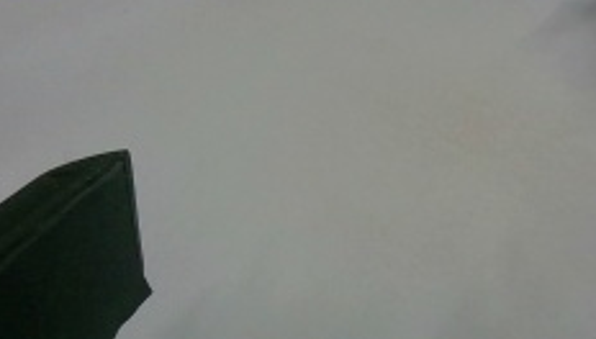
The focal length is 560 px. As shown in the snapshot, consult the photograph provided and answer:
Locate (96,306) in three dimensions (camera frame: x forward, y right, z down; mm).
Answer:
(80, -27, 19)

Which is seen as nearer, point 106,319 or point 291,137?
point 106,319

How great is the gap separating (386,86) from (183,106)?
114 mm

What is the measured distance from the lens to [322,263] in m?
0.231

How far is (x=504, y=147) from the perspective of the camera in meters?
0.281

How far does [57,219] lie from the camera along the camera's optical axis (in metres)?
0.072

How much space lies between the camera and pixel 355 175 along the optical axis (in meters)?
0.267

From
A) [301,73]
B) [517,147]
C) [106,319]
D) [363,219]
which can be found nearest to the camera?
[106,319]

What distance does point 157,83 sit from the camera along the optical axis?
32.1 cm

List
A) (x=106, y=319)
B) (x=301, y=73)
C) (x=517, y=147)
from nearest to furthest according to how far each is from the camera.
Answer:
(x=106, y=319) < (x=517, y=147) < (x=301, y=73)

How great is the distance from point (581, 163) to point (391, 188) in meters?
0.103

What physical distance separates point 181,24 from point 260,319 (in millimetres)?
224

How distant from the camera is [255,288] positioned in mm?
223

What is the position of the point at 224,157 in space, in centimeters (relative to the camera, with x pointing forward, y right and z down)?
(27.7, -3.5, -0.6)

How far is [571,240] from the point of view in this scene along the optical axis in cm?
23.7

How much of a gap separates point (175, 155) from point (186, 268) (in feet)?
0.224

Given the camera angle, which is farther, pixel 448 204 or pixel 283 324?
pixel 448 204

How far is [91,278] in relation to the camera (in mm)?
79

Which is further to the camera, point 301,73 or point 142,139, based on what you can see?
point 301,73

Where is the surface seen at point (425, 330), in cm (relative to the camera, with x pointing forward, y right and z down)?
(20.8, 4.8, 6.1)

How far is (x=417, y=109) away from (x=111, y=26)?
201 mm

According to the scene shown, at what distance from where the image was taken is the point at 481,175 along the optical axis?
0.267m

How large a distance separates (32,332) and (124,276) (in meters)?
0.019
